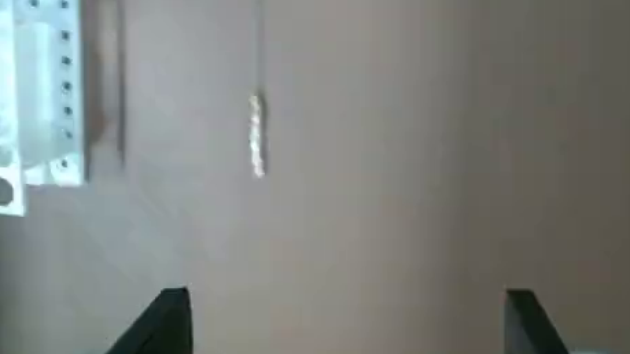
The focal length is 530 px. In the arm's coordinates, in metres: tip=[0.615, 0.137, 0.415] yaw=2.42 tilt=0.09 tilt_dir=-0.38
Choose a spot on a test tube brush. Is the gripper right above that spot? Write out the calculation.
Test tube brush: pixel (257, 128)
Where the gripper would land: (410, 104)
Gap right in the picture ≈ -0.165 m
Gap up in the picture ≈ -0.027 m
Picture right, in the arm's axes = (cos(yaw), sin(yaw)) = (cos(2.42), sin(2.42)) = (-0.751, 0.661)
Picture up, in the arm's axes = (-sin(yaw), cos(yaw)) = (-0.661, -0.751)
Move = gap right · picture right + gap up · picture up = -0.165 · (-0.751, 0.661) + (-0.027) · (-0.661, -0.751) = (0.142, -0.089) m
New position = tip + move = (0.615, 0.137) + (0.142, -0.089) = (0.757, 0.048) m
Distance to move = √(0.142² + (-0.089)²) = 0.168 m
Lined up (within 0.02 m)? 0.168 ≥ 0.02, so no
